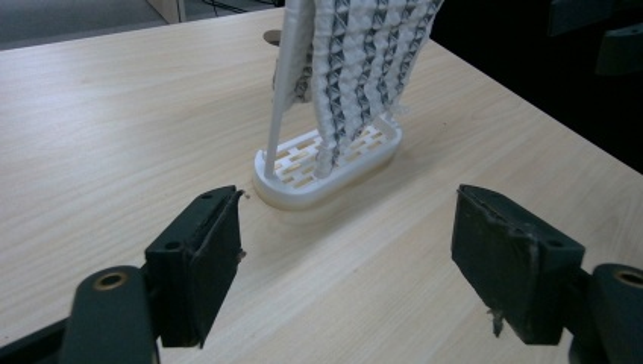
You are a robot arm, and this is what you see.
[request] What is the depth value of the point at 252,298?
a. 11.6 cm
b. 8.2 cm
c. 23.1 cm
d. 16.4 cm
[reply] c
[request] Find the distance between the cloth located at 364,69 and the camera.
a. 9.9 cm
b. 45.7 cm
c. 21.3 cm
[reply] c
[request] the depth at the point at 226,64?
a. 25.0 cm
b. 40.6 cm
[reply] b
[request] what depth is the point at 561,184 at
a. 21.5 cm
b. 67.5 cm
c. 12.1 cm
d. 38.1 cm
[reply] d
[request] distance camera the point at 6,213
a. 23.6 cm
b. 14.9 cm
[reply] a
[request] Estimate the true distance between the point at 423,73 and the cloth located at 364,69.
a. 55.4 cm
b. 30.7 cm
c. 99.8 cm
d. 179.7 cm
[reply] b
